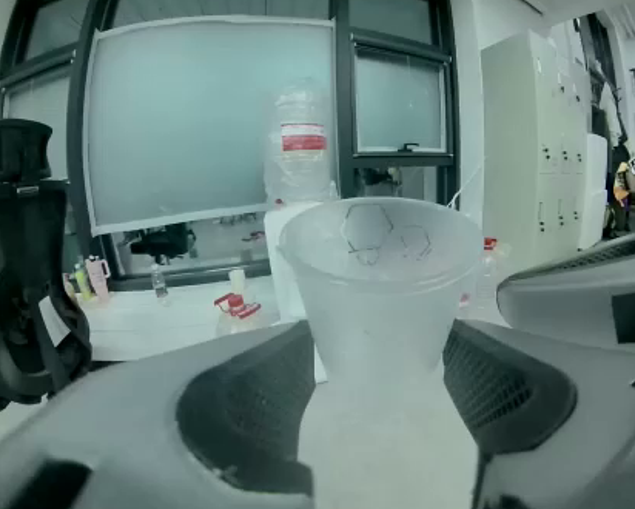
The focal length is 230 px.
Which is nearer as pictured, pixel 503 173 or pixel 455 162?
pixel 503 173

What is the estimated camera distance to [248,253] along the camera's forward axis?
1.59 meters

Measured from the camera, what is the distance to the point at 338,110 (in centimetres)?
122.2

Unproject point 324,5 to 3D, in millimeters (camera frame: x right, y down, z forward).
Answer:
(-71, -1623, 1035)

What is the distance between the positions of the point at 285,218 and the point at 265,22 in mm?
1266

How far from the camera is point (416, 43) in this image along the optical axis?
1101 millimetres

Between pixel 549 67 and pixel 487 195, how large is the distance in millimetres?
968

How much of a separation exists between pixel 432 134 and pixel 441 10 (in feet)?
3.69

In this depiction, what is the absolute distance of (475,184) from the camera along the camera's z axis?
132.8 centimetres

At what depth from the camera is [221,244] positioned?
5.066 ft

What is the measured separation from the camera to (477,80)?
1.05 m

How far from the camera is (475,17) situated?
83.1 cm

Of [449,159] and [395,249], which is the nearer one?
[395,249]

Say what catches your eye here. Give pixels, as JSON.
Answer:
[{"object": "cup", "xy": [376, 281]}]

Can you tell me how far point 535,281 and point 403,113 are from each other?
1672 mm

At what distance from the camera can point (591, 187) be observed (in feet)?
3.27

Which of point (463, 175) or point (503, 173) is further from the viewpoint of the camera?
point (463, 175)

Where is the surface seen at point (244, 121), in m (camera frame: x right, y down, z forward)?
(-0.454, -0.737, 1.217)
